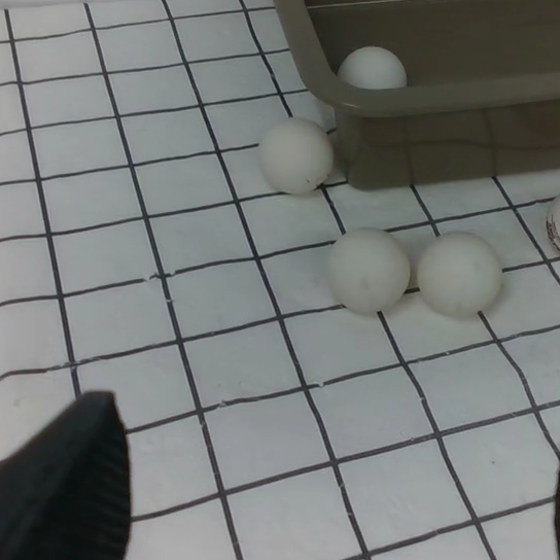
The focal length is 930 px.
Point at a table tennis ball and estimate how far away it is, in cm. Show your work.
Pixel: (461, 275)
Edges: (433, 241), (483, 308)
Span in the image = √((483 - 433)² + (308 - 241)²) = 84 px
Real span ≈ 3.9 cm
Depth = focal length × real span / span in the image = 930 × 3.9 / 84 = 43.2 cm
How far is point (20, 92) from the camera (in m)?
0.53
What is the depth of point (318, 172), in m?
0.48
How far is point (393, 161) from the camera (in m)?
0.48
